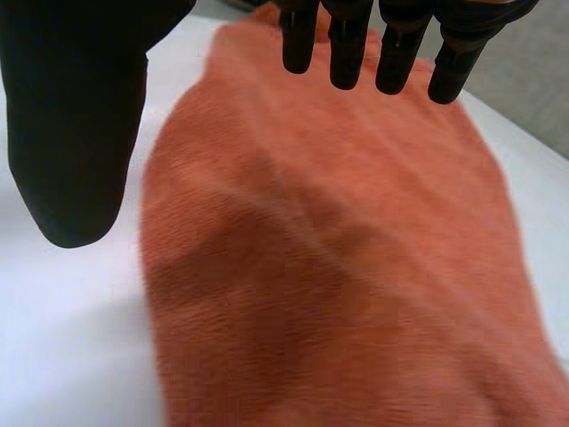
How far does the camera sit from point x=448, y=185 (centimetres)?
About 36.1cm from the camera.
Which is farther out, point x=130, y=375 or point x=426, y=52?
It would be point x=426, y=52.
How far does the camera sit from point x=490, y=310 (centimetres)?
About 24.5cm.
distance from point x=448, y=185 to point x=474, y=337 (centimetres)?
My estimate is 18.8cm.
